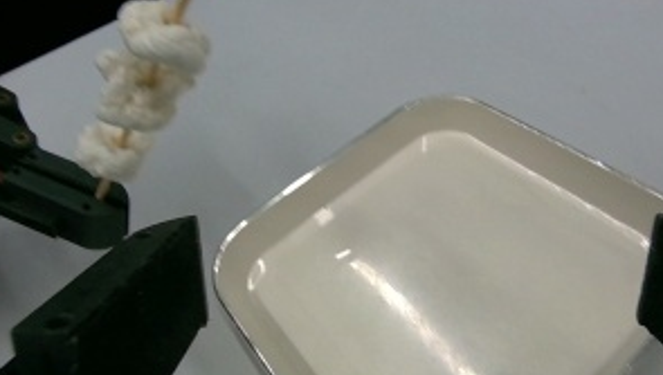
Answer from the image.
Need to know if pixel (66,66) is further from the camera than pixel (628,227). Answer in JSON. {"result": true}
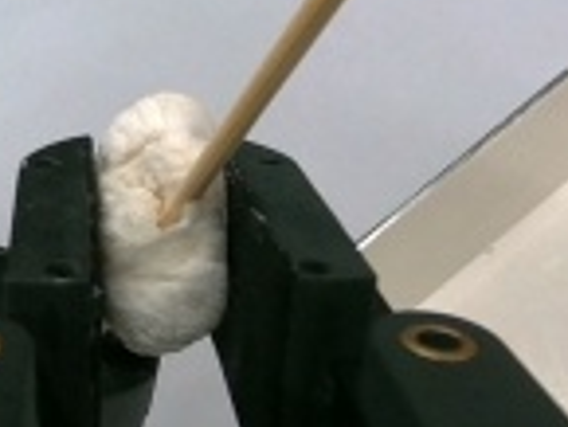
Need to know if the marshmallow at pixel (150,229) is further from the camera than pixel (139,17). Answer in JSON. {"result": false}
